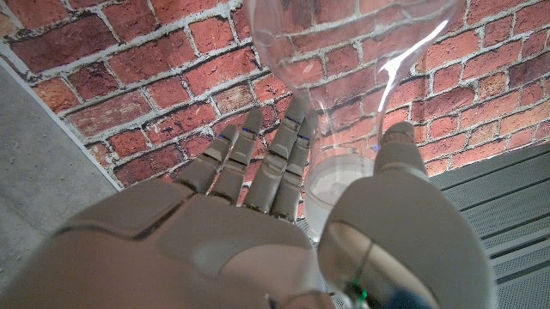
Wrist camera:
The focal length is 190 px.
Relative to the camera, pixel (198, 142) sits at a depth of 53.3 centimetres.
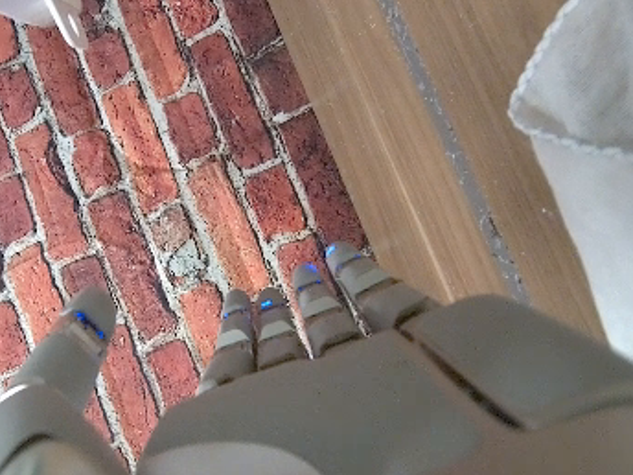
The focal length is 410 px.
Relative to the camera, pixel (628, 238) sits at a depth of 17.1 centimetres.
